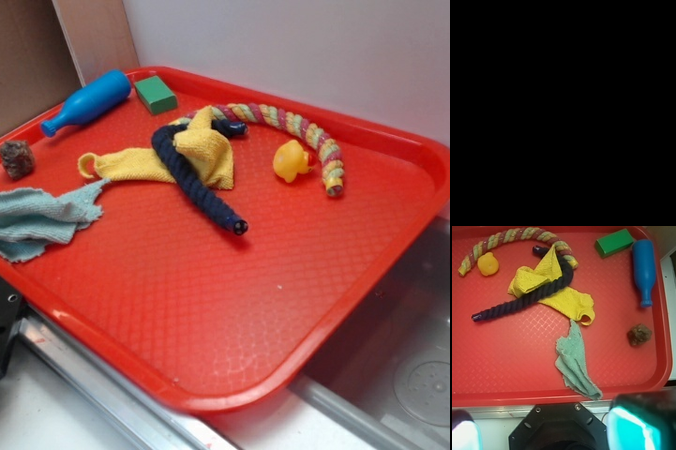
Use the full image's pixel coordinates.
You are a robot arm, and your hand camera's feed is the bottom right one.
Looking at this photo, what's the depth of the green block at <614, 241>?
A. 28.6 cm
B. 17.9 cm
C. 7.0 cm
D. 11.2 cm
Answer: A
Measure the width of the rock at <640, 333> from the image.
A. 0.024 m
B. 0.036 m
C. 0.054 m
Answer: B
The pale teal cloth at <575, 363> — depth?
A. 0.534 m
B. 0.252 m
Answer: B
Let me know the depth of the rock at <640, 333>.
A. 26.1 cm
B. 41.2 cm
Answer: A
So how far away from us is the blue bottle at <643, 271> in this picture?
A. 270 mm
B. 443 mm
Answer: A
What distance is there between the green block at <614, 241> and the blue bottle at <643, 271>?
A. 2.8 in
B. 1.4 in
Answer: A
